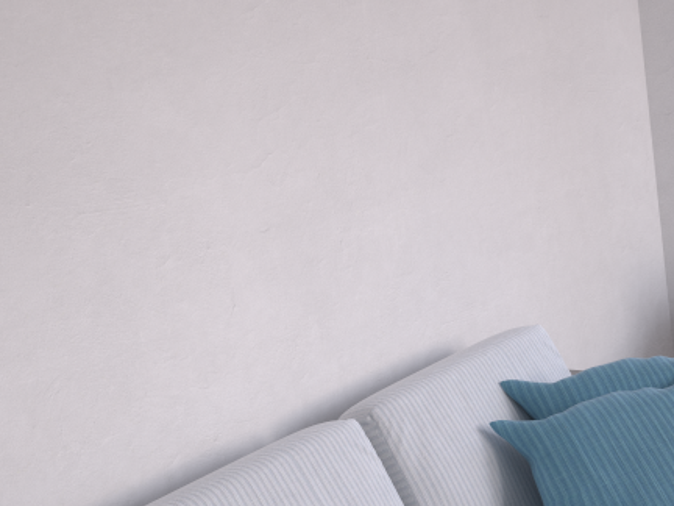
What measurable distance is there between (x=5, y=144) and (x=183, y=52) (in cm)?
42

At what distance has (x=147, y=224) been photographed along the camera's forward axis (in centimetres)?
211

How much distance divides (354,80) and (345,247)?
313 millimetres

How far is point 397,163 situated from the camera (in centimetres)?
271

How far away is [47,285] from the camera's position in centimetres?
194

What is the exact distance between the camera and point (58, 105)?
197 centimetres

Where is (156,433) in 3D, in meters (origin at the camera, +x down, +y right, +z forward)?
(0.28, -0.28, 2.11)

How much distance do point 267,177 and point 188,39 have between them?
0.94 ft

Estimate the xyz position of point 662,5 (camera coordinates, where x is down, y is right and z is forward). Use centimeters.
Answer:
(-64, 84, 371)

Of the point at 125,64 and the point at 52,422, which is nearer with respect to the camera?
the point at 52,422

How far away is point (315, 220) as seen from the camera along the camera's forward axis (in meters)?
2.48

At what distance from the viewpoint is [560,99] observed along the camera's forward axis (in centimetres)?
331

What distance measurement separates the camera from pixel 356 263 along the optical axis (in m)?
2.58

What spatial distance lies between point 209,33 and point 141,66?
7.2 inches

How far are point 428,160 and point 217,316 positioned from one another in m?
0.73

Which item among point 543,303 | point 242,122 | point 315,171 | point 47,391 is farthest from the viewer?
point 543,303

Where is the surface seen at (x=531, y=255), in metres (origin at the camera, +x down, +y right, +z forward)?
(0.01, 0.43, 3.15)

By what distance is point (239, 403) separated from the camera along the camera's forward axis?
89.7 inches

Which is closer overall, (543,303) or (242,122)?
(242,122)

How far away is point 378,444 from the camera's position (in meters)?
2.28

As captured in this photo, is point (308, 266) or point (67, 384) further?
point (308, 266)

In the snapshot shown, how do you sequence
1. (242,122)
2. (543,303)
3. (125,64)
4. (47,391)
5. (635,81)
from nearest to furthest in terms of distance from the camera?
(47,391), (125,64), (242,122), (543,303), (635,81)

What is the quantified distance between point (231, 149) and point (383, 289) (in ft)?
1.65
